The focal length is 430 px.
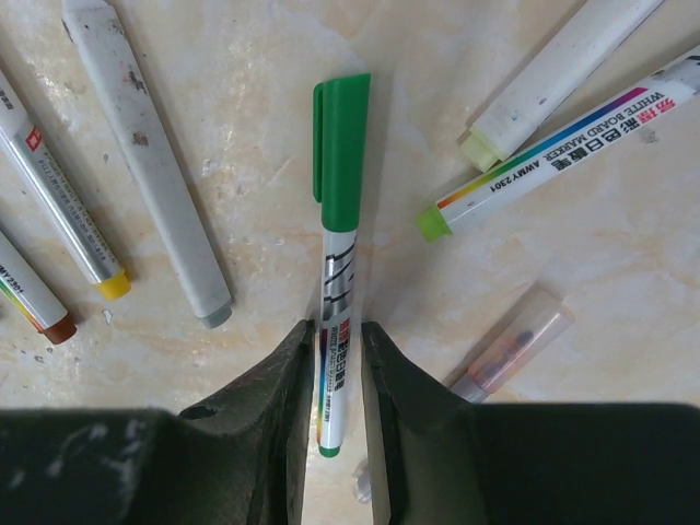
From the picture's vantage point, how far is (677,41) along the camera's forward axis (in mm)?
105

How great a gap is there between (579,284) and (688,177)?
0.04m

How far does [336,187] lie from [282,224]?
0.085 feet

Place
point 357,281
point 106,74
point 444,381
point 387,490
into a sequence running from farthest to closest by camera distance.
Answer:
point 444,381, point 357,281, point 106,74, point 387,490

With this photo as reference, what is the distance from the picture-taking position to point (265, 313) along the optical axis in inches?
5.89

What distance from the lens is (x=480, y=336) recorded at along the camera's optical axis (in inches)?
5.96

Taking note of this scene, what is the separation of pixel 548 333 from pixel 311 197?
0.09 meters

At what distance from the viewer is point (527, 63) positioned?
10.9 centimetres

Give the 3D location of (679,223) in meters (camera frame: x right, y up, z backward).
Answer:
(0.100, 0.013, -0.128)

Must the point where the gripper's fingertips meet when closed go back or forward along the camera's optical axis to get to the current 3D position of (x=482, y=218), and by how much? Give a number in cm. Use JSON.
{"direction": "back", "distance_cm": 1.9}

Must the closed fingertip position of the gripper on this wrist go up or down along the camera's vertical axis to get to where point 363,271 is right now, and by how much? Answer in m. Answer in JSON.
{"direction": "up", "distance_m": 0.018}

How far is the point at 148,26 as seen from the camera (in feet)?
0.35

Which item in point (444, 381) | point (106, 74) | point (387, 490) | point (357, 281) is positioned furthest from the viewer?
point (444, 381)

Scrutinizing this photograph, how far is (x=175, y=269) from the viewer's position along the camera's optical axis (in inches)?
5.14

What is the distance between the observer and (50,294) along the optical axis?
14.4cm

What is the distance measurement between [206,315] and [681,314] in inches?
6.25

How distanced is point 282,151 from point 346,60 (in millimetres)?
30

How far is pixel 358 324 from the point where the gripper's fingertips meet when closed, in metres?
0.007

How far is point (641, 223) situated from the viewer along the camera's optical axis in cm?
12.9

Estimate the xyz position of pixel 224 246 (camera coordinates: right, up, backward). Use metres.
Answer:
(-0.040, 0.006, -0.137)

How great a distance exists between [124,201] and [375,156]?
0.08 metres

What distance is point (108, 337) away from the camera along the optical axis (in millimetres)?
157

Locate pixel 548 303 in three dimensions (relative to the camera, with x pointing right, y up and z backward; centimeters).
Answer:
(6.6, -1.2, -14.2)

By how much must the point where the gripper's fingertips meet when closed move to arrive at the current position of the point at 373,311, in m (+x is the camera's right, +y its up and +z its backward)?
(0.012, 0.005, 0.002)

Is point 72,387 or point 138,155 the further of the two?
point 72,387

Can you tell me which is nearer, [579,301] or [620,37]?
[620,37]

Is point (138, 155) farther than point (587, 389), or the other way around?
point (587, 389)
